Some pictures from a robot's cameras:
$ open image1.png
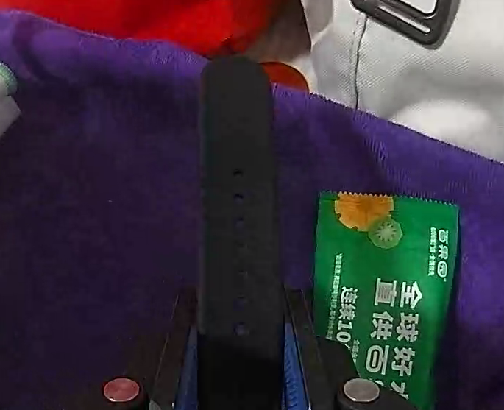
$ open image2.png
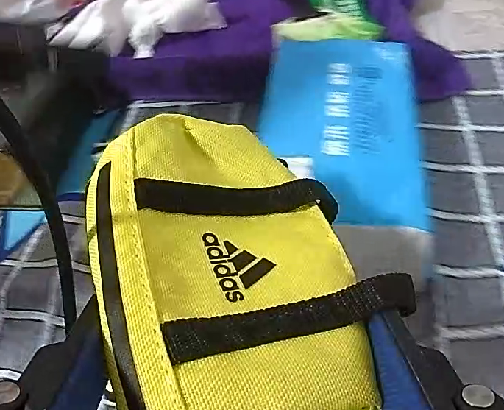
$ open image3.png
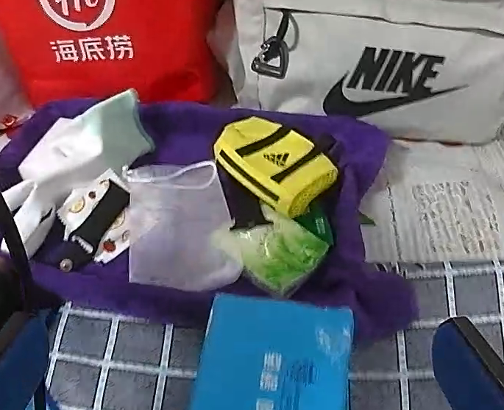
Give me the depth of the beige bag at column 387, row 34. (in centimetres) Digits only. 38.1
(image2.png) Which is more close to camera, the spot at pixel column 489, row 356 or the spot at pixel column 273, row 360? spot at pixel column 273, row 360
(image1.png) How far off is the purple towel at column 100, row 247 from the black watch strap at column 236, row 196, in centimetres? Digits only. 8.8
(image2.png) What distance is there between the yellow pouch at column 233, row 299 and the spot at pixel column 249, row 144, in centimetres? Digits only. 6.5
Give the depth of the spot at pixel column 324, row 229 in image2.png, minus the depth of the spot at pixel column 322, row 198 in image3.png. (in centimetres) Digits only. -23.6
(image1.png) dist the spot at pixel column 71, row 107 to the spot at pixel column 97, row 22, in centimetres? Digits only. 4.3
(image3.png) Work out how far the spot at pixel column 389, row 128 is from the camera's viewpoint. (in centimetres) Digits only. 42.8
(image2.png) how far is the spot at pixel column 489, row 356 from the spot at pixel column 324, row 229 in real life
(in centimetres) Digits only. 11.6
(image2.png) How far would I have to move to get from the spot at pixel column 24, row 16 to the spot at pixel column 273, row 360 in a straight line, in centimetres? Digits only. 56.4
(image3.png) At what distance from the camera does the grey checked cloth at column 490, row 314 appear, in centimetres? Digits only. 30.5
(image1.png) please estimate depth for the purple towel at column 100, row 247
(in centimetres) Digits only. 17.6
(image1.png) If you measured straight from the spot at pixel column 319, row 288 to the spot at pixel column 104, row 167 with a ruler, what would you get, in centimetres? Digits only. 10.5
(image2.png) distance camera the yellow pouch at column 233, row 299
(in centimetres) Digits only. 10.8
